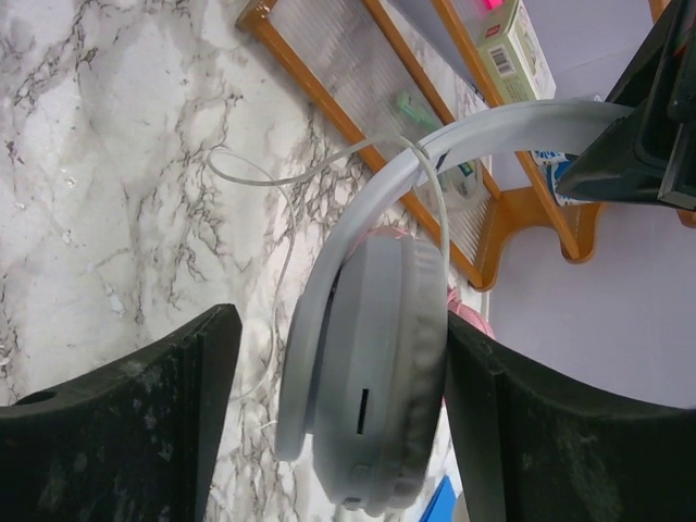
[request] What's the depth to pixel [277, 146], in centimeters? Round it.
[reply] About 41 centimeters.
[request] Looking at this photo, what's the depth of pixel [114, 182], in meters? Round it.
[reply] 0.30 meters.
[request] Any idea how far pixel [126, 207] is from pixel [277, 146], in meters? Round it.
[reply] Roughly 0.16 meters in a straight line.
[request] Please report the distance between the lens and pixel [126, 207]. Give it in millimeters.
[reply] 308 millimeters from the camera.
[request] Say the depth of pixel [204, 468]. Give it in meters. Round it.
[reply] It's about 0.11 meters away.
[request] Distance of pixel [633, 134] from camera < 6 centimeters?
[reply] no
